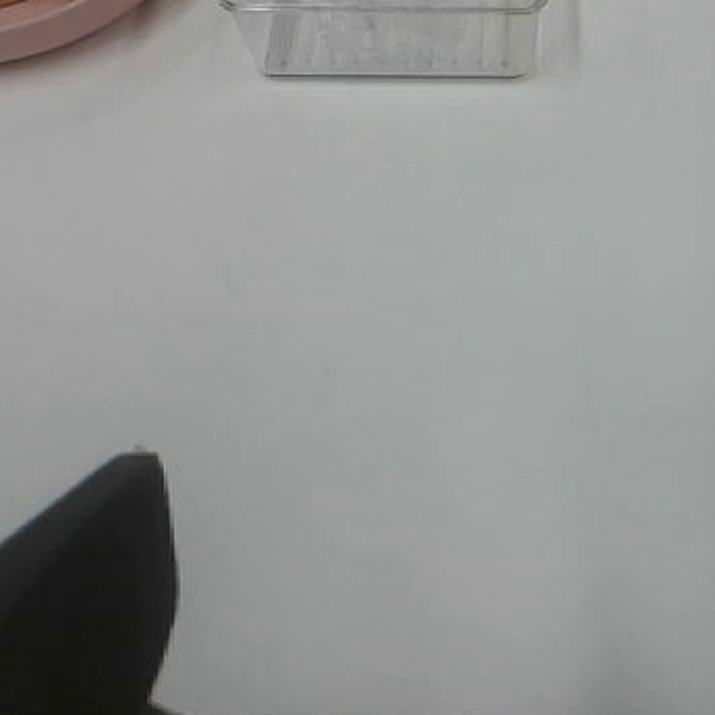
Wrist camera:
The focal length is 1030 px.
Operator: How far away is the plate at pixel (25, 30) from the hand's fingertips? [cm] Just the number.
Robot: 38.9
